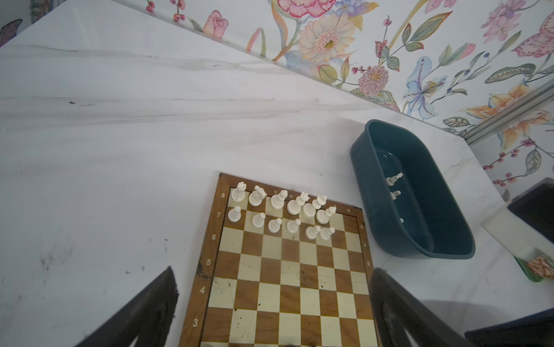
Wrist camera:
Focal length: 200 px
Ranking the spot at (52,338) and the spot at (159,281) by distance from the camera, which comes out farther?
(A) the spot at (52,338) (B) the spot at (159,281)
=> A
Ranking the spot at (476,115) and the spot at (236,9) by distance from the camera, which comes out farther?
(A) the spot at (236,9) (B) the spot at (476,115)
=> B
Ranking the spot at (272,121) and the spot at (103,316) by distance from the camera, which comes out farther?
(A) the spot at (272,121) (B) the spot at (103,316)
=> A
Tell me the distance between the camera and the spot at (109,59).
(A) 32 centimeters (B) 60 centimeters
=> A
